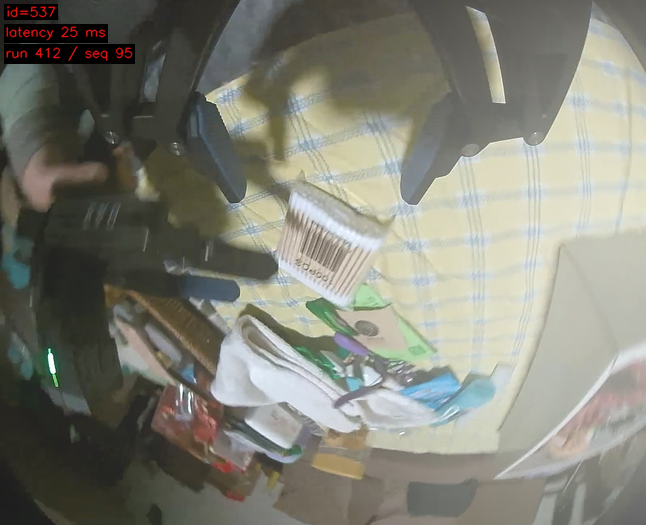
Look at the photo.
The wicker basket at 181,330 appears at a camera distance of 29.0 centimeters.
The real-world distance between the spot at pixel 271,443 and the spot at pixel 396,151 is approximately 59.2 centimeters.
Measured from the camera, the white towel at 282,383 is 31.4 centimeters away.
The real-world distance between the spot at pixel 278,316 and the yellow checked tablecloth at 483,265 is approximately 21.9 centimeters.
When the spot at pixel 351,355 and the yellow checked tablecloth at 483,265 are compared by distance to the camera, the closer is the yellow checked tablecloth at 483,265.
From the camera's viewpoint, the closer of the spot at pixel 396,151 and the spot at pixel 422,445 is the spot at pixel 396,151.
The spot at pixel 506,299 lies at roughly 16.4 centimeters from the camera.
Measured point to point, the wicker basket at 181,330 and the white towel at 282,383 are 15.7 centimeters apart.
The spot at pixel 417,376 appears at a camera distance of 26.5 centimeters.
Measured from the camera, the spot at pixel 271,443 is 44.9 centimeters away.
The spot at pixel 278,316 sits 28.0 centimeters from the camera.
